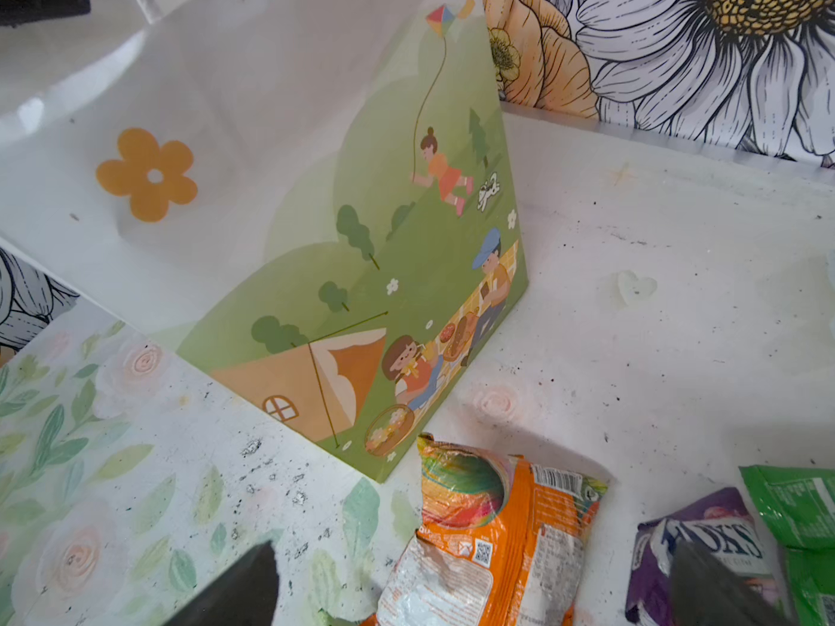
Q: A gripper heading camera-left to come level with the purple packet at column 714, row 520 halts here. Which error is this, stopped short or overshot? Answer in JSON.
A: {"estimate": "overshot"}
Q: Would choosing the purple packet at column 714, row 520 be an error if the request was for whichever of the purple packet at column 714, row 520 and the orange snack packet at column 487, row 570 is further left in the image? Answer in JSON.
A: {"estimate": "yes"}
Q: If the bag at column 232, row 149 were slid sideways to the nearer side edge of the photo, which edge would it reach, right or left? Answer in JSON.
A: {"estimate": "left"}
